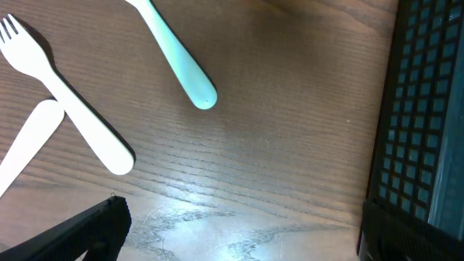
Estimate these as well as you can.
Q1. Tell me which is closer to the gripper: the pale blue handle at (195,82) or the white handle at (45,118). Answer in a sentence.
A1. For the pale blue handle at (195,82) versus the white handle at (45,118), the item nearer the tool tip is the pale blue handle.

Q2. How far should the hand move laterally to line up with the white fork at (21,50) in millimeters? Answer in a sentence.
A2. Measured sideways from the fingers, the position of the white fork at (21,50) is 179 mm to the left.

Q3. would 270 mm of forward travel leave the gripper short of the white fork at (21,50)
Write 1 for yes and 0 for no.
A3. 0

